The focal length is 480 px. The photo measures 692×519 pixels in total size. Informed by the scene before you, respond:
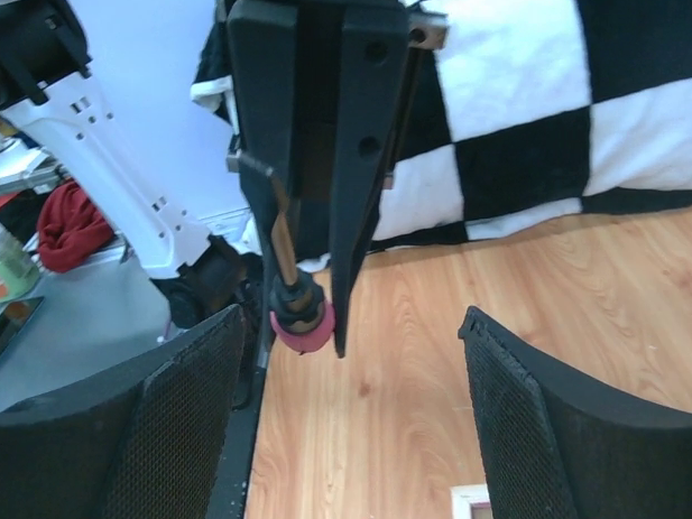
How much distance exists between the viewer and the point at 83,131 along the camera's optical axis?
41.2 centimetres

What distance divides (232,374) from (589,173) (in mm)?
515

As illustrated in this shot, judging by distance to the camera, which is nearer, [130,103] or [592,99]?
[592,99]

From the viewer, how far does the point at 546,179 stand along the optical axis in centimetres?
54.3

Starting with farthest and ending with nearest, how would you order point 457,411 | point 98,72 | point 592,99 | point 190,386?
point 98,72 > point 592,99 > point 457,411 > point 190,386

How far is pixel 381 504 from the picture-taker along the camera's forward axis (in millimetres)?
407

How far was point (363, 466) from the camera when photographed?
0.44m

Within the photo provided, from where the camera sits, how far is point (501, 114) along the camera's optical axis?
506 millimetres

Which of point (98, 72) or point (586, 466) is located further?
point (98, 72)

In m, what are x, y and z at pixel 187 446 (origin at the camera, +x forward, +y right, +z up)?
(0.109, -0.035, -0.041)

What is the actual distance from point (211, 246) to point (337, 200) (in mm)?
368

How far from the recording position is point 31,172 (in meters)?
1.25

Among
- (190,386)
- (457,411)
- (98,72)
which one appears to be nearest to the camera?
(190,386)

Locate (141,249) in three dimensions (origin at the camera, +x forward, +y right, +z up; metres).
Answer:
(0.476, -0.196, 0.010)

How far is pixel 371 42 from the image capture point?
152 millimetres

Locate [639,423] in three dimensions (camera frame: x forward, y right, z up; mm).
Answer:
(59, 37, -21)

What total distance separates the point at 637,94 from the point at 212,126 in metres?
0.58

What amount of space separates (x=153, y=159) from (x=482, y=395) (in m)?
0.79

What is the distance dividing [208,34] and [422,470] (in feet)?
2.01

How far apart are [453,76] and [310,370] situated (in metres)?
0.35

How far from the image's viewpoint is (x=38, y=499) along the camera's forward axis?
63 mm

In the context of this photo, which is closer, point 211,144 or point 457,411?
point 457,411

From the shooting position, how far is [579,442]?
0.06m
